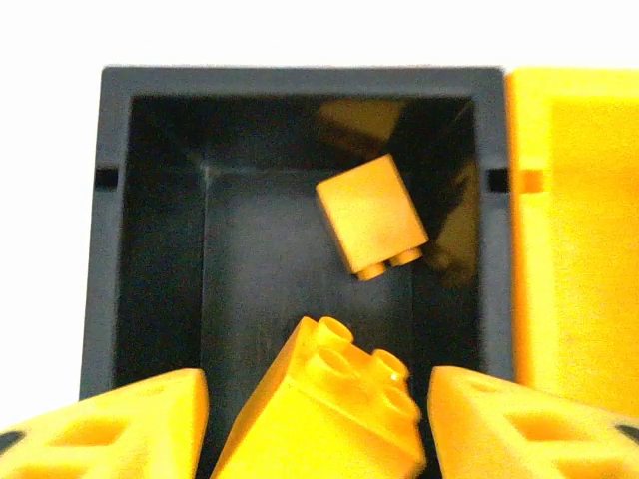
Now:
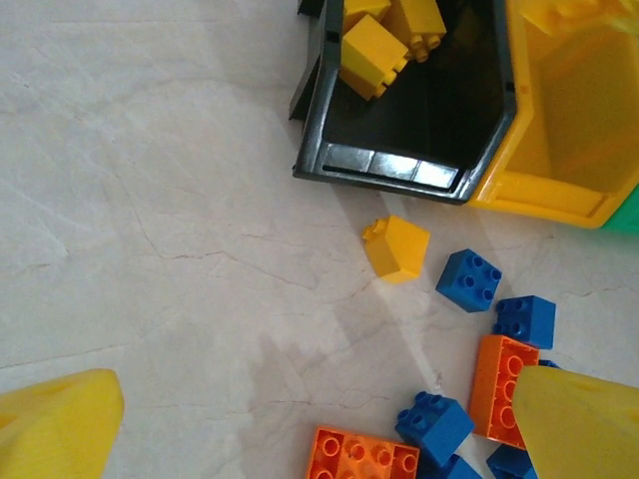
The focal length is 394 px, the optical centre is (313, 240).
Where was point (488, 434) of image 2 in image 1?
out of view
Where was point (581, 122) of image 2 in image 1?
out of view
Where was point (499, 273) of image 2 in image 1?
out of view
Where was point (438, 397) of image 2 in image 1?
out of view
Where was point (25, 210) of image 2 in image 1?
out of view
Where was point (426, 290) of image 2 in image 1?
out of view
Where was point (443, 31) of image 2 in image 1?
[419, 241]
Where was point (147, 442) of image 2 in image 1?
out of view
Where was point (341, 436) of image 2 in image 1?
out of view
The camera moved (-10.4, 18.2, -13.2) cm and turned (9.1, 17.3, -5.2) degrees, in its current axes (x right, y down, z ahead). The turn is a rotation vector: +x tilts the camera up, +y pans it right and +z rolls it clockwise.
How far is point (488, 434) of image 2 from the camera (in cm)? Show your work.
Same point in image 1: out of view, so can't triangulate
Depth: about 23.7 cm
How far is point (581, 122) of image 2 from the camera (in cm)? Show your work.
Same point in image 1: out of view, so can't triangulate
Depth: about 31.1 cm
